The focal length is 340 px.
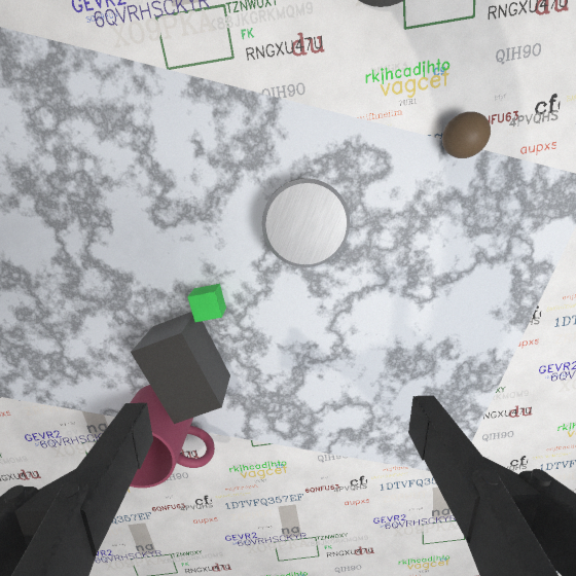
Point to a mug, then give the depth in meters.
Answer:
[174,440], 0.359 meters

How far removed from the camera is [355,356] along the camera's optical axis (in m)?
0.41

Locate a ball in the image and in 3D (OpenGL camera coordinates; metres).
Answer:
(466, 135), at (0.156, 0.134, -0.298)

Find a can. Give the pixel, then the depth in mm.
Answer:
(306, 222), 323 mm

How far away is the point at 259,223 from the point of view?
0.36m

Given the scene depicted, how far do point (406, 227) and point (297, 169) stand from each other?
13.0cm

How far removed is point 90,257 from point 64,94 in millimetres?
157

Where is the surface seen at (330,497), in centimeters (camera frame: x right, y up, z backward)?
(6.0, -29.4, -47.7)

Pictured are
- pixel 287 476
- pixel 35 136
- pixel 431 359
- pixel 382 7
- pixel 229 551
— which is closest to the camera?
pixel 382 7

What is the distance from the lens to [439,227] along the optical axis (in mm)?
361

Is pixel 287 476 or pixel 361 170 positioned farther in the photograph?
pixel 287 476

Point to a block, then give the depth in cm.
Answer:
[207,302], 35.3 cm

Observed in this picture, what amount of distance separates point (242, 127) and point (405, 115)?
0.519 feet

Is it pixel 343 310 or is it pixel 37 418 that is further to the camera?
pixel 37 418

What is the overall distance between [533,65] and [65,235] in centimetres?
48.9

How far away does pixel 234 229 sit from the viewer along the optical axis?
14.13 inches

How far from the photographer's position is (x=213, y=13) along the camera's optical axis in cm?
30.0

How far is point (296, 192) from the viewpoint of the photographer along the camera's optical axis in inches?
12.37

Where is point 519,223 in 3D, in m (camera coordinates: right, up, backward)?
(0.246, 0.068, -0.360)

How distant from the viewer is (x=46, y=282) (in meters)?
0.38

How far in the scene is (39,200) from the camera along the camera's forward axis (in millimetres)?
347
